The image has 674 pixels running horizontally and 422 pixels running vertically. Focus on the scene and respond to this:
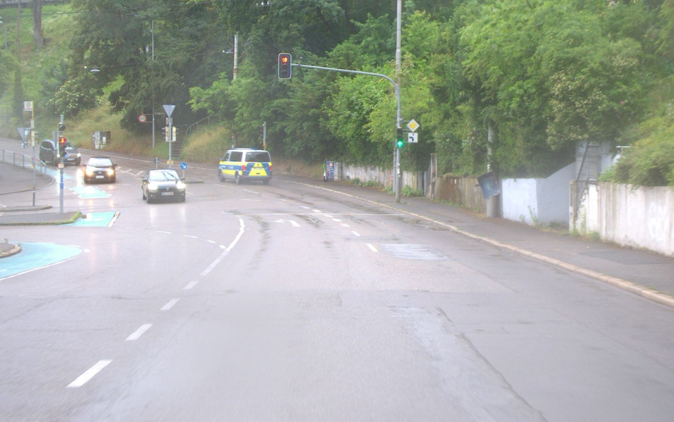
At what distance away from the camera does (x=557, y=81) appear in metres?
38.5

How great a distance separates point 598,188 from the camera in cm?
3206

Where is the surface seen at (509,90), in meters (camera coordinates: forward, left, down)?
(41.54, -5.65, -3.91)

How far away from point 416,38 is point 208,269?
170ft

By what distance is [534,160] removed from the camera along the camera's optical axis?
39839 mm

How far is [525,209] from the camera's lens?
136 feet

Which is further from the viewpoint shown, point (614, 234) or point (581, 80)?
point (581, 80)

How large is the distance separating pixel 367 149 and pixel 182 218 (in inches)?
1002

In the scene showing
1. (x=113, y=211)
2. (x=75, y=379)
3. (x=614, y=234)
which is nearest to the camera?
(x=75, y=379)

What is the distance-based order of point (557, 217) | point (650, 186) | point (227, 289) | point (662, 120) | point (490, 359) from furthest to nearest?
point (557, 217), point (662, 120), point (650, 186), point (227, 289), point (490, 359)

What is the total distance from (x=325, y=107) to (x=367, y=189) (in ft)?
29.9

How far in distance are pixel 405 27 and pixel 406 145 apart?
72.5 feet

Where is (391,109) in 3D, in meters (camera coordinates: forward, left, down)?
(61.62, -2.65, -4.89)

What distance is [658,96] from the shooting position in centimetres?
3461

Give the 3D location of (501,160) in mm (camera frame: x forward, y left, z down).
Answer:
(43655, -5675, -1718)

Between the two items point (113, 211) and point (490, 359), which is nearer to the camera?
point (490, 359)

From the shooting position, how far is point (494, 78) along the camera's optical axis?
4251 cm

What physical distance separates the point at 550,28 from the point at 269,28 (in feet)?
139

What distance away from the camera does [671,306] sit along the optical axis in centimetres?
1670

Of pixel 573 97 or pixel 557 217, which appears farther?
pixel 557 217

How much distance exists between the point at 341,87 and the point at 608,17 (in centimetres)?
3618

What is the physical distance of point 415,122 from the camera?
2255 inches

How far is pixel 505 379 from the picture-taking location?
10.1 meters
